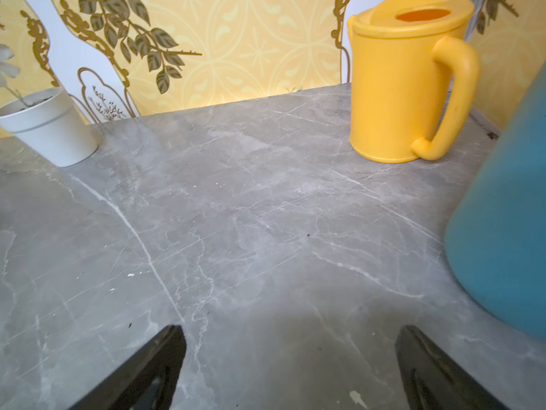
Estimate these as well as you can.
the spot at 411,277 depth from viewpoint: 0.167 metres
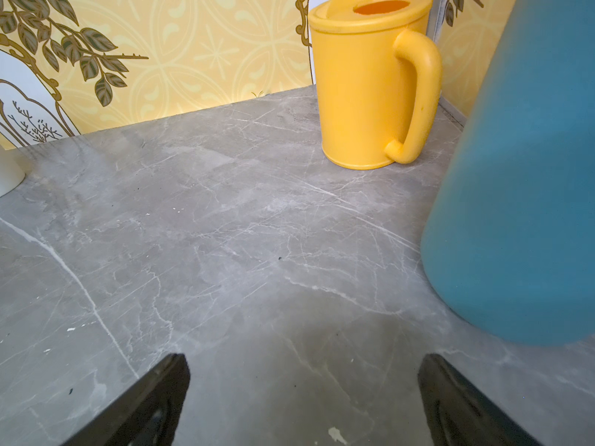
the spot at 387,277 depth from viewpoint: 0.183 metres
